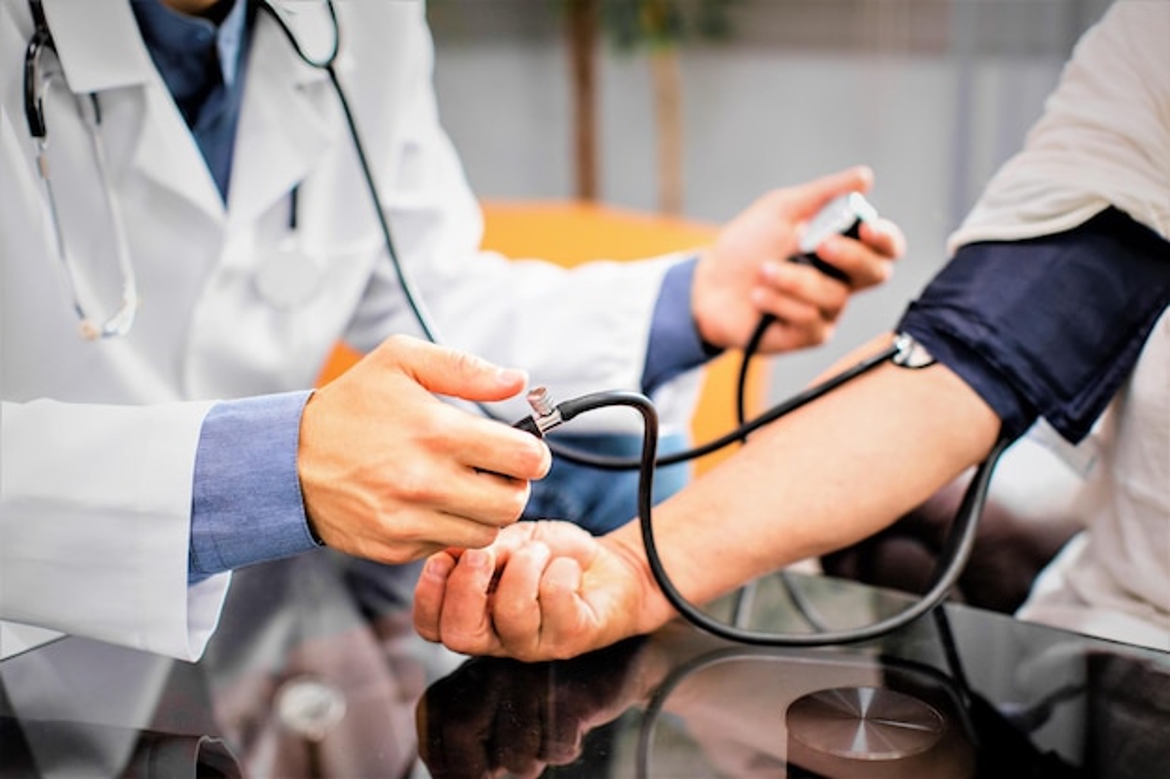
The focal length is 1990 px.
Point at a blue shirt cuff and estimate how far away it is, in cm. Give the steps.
Pixel: (247, 486)
Edge pixels: (232, 568), (266, 396)
Span in the image = √((266 − 232)² + (568 − 396)²) = 175 px
Real span ≈ 9.0 cm
Depth = focal length × real span ÷ span in the image = 1990 × 9.0 ÷ 175 = 102.3 cm
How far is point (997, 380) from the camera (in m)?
1.17
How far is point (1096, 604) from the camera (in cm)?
120.9
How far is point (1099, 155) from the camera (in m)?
1.16
